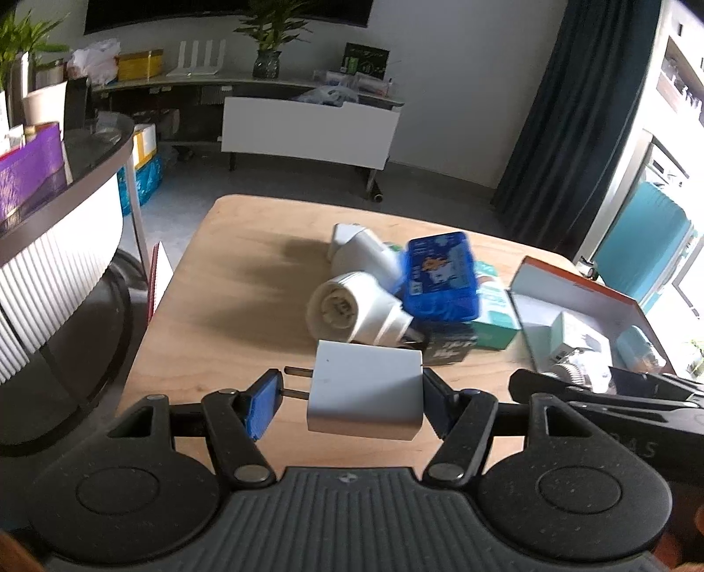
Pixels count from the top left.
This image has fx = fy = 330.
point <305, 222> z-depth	0.37 m.
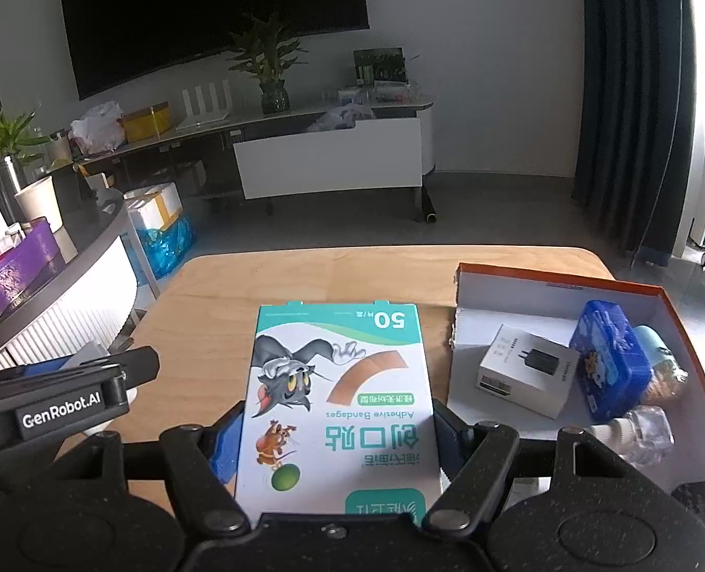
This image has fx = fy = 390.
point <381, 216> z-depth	1.43 m.
